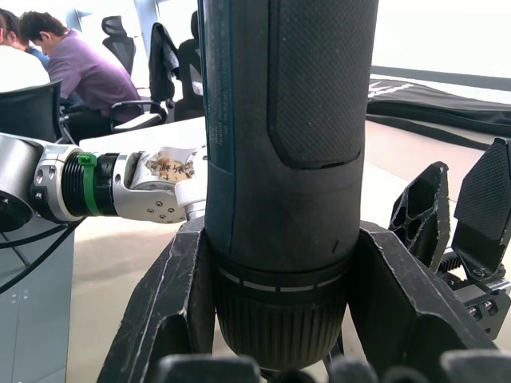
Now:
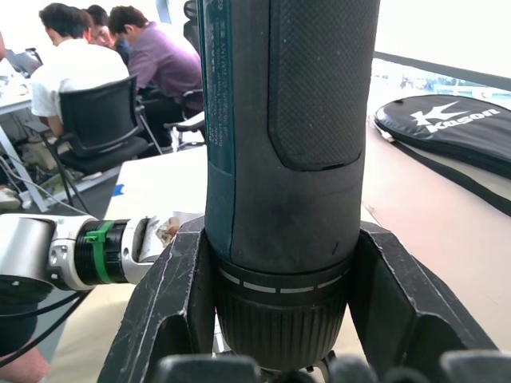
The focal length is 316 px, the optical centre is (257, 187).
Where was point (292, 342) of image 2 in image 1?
on the gripper
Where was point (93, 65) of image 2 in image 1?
[9, 67]
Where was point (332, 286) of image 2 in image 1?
on the gripper
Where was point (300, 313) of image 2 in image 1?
on the gripper
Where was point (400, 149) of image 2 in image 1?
hidden
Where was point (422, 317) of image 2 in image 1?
on the gripper
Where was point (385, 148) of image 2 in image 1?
hidden
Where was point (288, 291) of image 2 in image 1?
moved
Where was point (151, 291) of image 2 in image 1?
on the gripper
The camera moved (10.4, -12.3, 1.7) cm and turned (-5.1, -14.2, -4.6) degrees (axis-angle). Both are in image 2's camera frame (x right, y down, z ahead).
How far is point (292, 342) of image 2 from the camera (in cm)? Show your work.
Same point in image 1: it moves with the camera, so can't triangulate
Estimated depth ≈ 7.8 cm
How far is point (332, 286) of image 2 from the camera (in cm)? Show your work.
Same point in image 1: it moves with the camera, so can't triangulate
Estimated depth ≈ 7.4 cm
